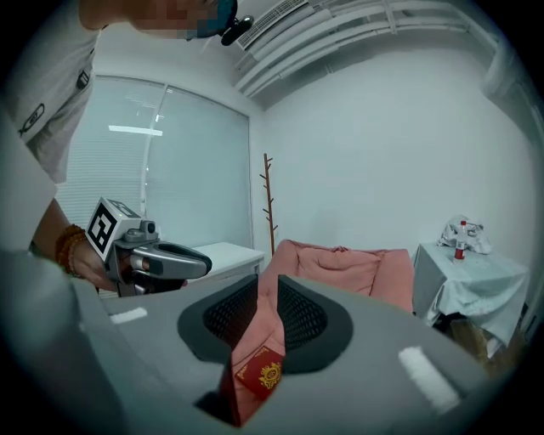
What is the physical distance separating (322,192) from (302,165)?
425 millimetres

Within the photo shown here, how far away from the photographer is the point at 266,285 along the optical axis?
60.0 centimetres

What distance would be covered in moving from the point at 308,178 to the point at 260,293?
4.179ft

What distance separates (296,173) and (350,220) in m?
0.829

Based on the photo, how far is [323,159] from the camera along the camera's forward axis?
1299 mm

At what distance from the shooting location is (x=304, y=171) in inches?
57.50

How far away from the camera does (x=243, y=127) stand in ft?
5.209

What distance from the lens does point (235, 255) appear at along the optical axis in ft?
2.886

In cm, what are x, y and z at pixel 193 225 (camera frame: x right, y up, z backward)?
(-75.6, -12.0, -115.5)

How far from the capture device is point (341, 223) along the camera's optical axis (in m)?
1.208

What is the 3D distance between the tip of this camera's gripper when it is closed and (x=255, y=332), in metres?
0.578

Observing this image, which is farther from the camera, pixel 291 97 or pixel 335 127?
pixel 291 97

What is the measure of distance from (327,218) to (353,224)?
0.268m

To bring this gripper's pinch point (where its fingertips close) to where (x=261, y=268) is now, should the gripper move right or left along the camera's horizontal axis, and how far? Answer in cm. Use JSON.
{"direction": "left", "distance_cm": 5.4}

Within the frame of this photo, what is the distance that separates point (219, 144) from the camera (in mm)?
1350

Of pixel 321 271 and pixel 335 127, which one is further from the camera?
pixel 335 127

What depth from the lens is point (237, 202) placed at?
1.538 metres

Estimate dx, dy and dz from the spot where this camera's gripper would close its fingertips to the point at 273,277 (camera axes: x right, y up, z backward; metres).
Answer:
(0.022, -0.279, -0.519)

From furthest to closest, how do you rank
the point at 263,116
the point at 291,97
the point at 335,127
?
the point at 263,116 → the point at 291,97 → the point at 335,127

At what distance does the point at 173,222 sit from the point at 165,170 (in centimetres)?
48.7

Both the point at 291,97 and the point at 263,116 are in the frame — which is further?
the point at 263,116

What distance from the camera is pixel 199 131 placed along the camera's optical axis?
1.165m

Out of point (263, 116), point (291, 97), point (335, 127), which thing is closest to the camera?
point (335, 127)

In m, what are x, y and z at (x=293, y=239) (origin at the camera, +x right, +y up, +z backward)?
(0.292, -0.322, -1.573)

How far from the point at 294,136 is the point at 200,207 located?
1432 millimetres

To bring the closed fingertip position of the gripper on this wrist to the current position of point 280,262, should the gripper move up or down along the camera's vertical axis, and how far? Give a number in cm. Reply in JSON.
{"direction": "down", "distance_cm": 21.4}

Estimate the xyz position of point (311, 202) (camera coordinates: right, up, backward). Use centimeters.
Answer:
(46.7, 12.2, -141.7)
